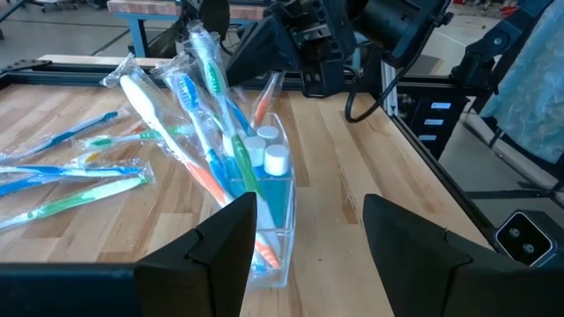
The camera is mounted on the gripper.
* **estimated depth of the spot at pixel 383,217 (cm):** 8.7
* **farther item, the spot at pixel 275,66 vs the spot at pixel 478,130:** spot at pixel 478,130
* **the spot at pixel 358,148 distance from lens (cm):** 44.9
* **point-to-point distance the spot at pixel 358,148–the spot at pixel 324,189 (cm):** 11.9
